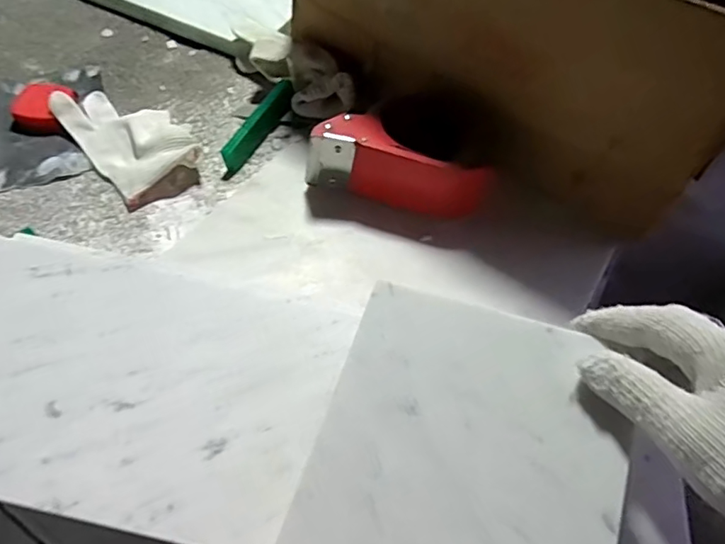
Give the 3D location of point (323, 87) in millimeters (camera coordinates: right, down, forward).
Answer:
(-38, -182, 539)

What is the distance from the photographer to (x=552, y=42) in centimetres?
41.3

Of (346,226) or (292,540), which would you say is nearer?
(292,540)

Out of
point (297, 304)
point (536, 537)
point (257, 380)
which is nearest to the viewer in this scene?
point (536, 537)

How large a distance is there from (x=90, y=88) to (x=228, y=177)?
0.20m

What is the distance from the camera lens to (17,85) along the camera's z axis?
564 mm

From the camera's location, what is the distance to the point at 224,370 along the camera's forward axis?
332 millimetres

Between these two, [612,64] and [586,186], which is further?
[586,186]

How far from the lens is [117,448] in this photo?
0.30 metres

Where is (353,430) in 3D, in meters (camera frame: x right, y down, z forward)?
(-0.005, 0.084, 0.290)

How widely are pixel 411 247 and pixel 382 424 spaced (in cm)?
20.8

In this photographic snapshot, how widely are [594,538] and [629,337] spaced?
10.2 centimetres

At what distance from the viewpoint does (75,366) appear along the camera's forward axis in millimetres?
325

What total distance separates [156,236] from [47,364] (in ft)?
0.55

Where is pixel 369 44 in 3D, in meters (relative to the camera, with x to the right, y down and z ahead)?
(0.007, -0.221, 0.531)

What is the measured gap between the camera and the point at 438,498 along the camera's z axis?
271 mm

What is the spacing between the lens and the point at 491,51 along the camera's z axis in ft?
1.48

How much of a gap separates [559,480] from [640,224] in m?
0.28

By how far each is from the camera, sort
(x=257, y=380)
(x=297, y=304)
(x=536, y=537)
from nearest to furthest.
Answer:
(x=536, y=537) < (x=257, y=380) < (x=297, y=304)

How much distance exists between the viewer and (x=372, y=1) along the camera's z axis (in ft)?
1.62

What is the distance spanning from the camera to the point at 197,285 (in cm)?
36.9

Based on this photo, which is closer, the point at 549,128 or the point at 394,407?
the point at 394,407

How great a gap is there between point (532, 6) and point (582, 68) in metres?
0.06
